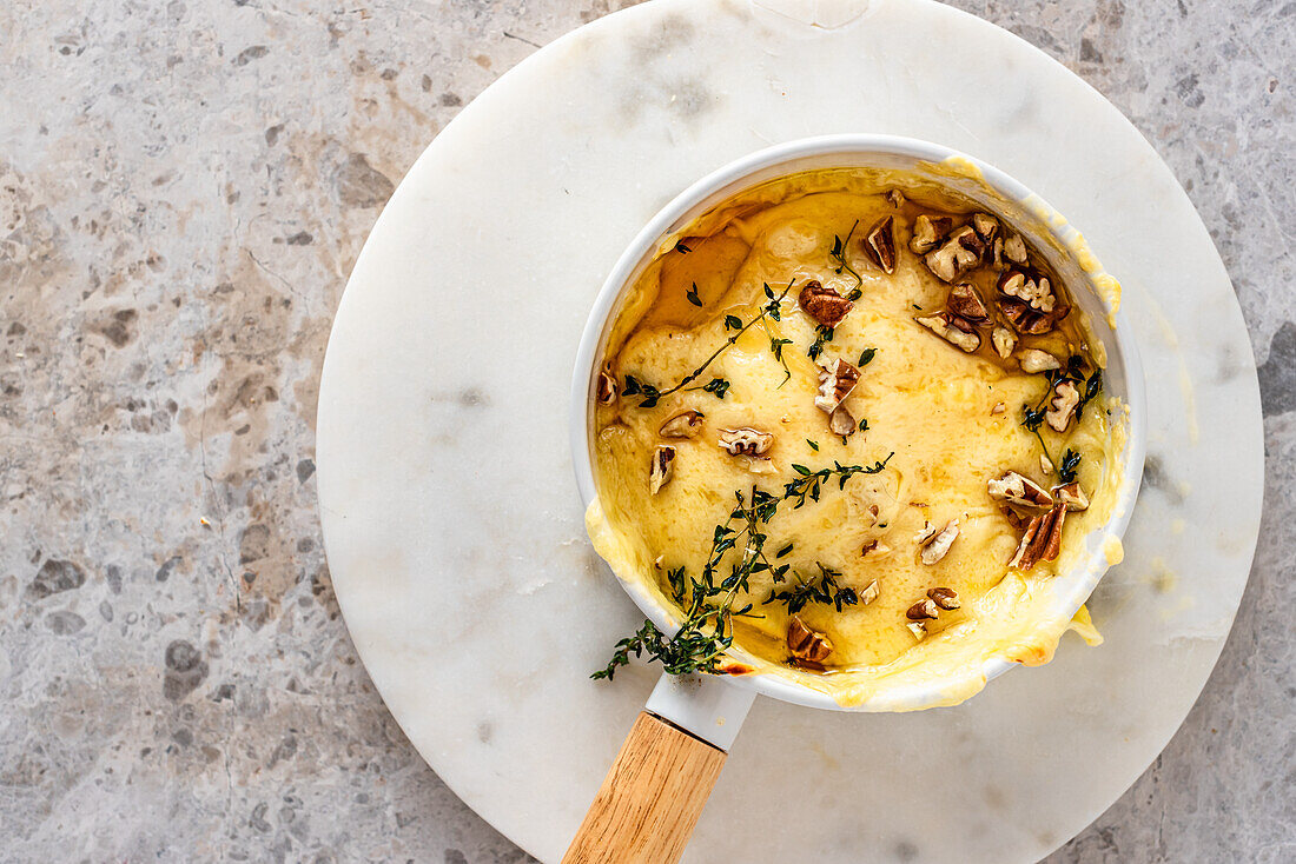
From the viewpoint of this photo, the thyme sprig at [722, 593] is 35.5 centimetres away.
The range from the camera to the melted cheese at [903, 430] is 35.9 centimetres.
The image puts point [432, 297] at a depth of 37.8 centimetres.
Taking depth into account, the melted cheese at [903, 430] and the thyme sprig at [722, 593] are 6.5 centimetres apart.
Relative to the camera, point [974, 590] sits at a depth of 36.8 centimetres.
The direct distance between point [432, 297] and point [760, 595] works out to 12.4 centimetres.
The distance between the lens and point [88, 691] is 43.4 centimetres.
